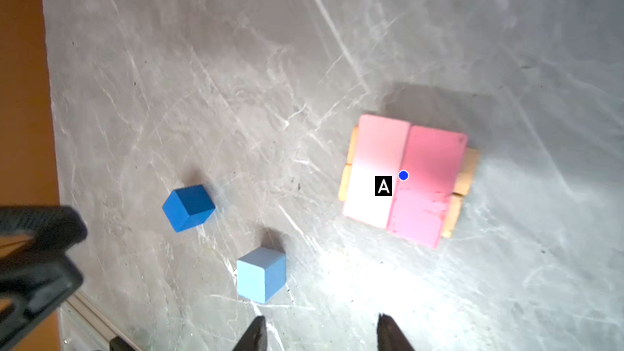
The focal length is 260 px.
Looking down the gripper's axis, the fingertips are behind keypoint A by 6.9 centimeters.
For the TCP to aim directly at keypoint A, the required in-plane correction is 4.8 centimeters to the right and 2.6 centimeters up.
